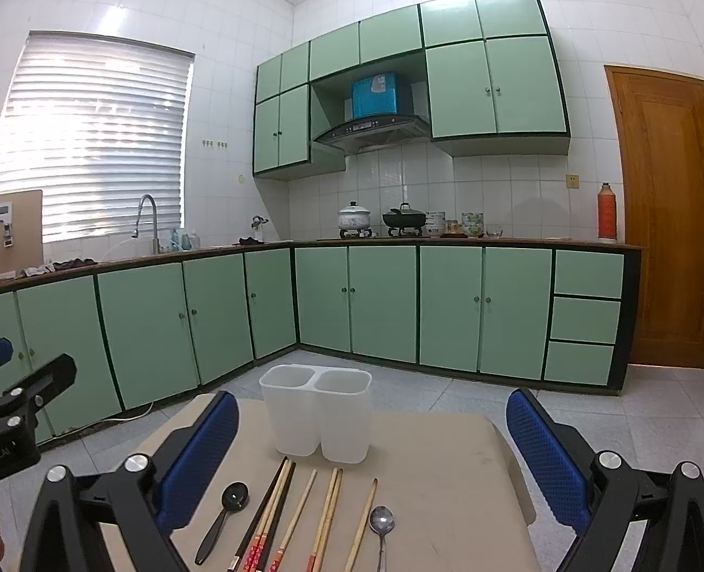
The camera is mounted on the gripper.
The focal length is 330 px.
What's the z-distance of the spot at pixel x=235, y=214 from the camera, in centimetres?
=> about 251.1 centimetres
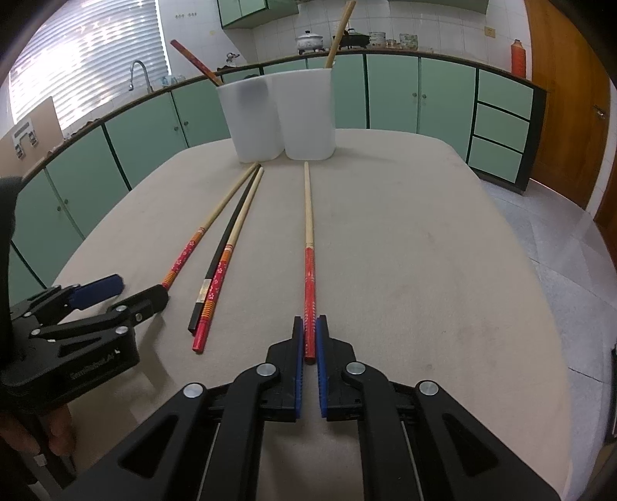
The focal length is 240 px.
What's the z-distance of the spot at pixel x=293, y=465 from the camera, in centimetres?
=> about 7.6 centimetres
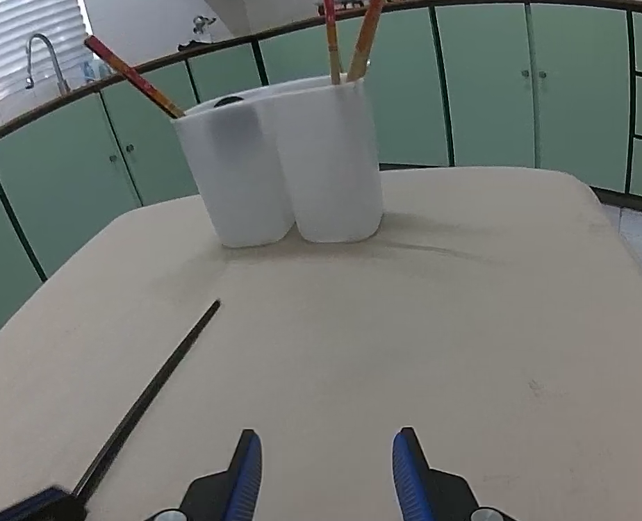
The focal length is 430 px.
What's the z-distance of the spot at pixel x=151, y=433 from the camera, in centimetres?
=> about 19.7 centimetres
